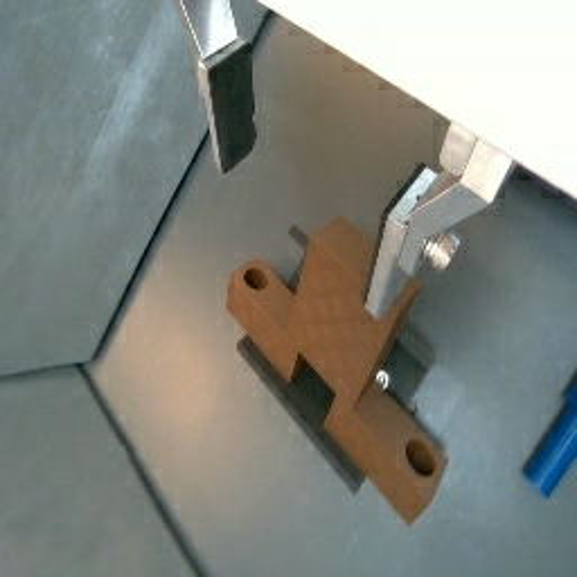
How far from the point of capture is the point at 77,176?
1.103 ft

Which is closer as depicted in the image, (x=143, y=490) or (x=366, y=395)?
(x=366, y=395)

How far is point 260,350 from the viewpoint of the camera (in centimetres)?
27.8

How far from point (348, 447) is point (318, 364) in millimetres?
50

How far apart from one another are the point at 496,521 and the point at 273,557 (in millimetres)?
167

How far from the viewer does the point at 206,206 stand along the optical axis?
1.153ft

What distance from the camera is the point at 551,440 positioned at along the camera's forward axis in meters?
0.217

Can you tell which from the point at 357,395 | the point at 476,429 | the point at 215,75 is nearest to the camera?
the point at 215,75

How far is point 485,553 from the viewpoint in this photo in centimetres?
23.4

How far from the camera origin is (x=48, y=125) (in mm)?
321

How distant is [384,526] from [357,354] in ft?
0.385

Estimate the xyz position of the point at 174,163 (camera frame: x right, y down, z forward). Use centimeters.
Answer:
(-10.8, -9.4, 35.3)

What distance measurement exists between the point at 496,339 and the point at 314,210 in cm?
15.8

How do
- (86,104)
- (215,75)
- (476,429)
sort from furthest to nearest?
(86,104)
(476,429)
(215,75)

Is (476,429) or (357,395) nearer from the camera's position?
(357,395)

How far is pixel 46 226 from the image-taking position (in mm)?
339

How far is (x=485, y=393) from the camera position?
0.801 ft

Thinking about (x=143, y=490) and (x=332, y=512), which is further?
(x=143, y=490)

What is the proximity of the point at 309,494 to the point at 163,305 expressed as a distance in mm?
197

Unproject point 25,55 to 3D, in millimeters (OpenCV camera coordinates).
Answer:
(-224, -153, 305)

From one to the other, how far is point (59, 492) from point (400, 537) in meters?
0.297

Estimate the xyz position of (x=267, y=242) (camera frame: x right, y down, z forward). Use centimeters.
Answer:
(-1.4, -3.1, 32.2)

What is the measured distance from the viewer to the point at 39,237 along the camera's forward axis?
1.115 feet
